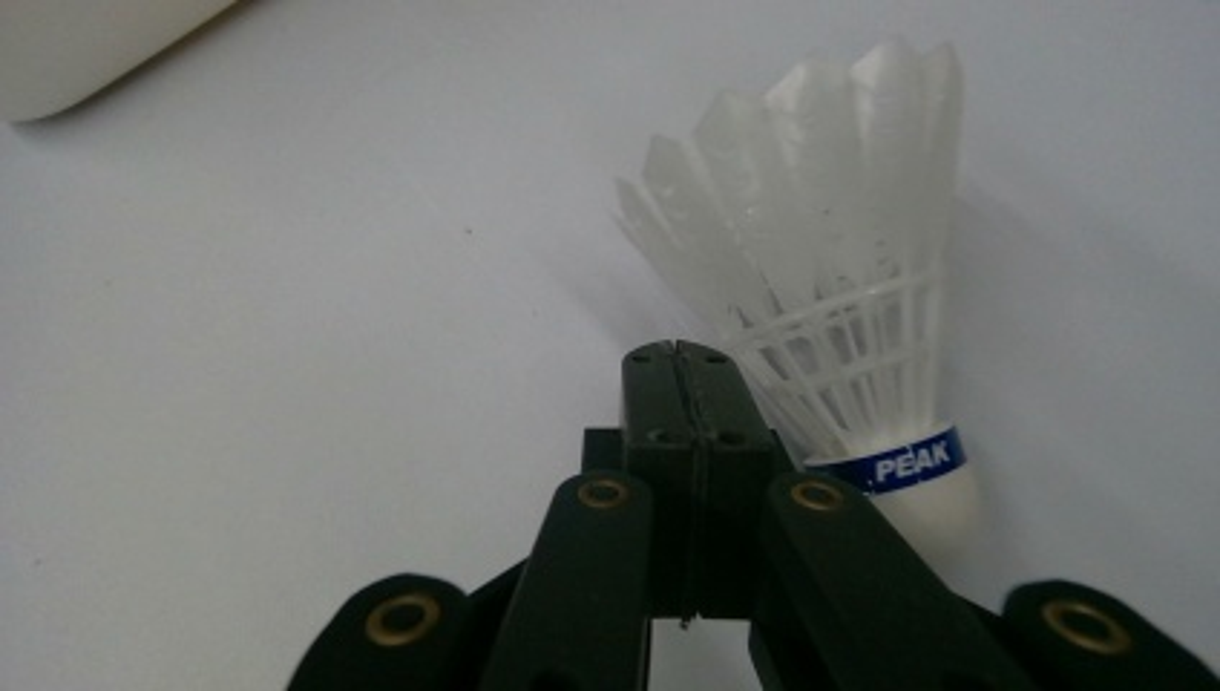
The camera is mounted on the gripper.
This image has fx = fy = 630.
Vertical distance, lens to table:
12.9 centimetres
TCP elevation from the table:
2.2 centimetres
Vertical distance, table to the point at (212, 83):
0.0 centimetres
